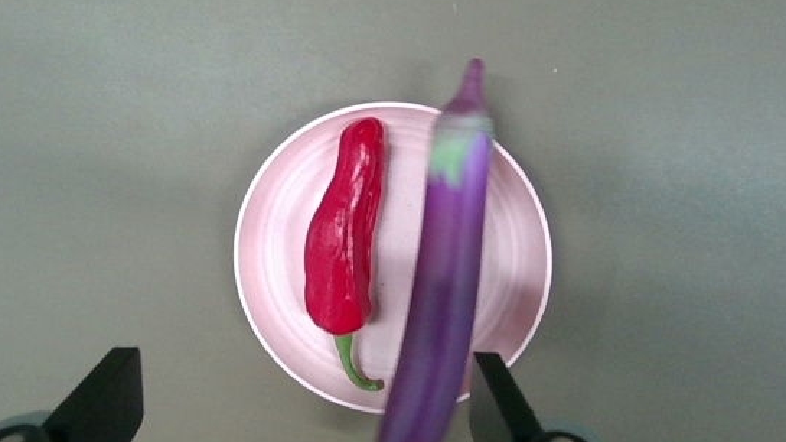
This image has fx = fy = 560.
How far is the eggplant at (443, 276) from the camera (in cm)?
31.5
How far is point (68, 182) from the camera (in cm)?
40.0
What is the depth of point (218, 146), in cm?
38.4
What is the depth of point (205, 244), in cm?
39.1
